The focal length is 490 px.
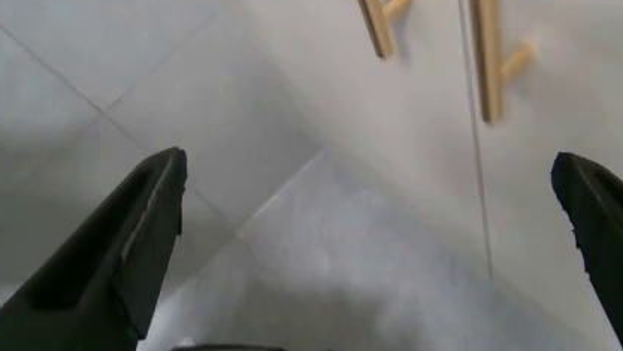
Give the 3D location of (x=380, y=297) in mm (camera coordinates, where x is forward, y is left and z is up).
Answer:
(814, -116, -205)

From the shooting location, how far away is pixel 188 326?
95.7cm

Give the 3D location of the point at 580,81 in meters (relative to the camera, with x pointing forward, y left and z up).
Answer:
(0.237, -0.135, 0.047)

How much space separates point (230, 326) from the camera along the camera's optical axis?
91.3cm

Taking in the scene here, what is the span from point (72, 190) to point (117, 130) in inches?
4.24

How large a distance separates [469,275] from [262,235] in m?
0.399

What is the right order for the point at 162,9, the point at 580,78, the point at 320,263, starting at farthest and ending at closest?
1. the point at 320,263
2. the point at 162,9
3. the point at 580,78

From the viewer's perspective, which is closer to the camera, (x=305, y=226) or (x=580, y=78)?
(x=580, y=78)

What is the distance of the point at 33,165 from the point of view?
2.127 ft

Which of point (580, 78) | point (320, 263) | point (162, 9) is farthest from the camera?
point (320, 263)

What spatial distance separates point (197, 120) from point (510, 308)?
0.555m

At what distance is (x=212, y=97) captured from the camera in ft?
2.473

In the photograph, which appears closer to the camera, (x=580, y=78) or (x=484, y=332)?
(x=580, y=78)

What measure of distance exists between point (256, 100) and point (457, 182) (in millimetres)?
414

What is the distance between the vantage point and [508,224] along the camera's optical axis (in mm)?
482

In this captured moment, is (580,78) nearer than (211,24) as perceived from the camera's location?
Yes

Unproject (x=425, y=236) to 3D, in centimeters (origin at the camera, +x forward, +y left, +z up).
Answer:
(82.4, -19.4, -10.4)

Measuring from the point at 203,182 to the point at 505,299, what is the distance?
521mm

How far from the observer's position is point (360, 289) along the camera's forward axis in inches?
32.80

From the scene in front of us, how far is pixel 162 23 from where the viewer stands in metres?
0.637

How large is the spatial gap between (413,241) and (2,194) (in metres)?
0.606

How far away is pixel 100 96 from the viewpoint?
650mm

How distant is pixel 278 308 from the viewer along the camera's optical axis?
0.886 metres
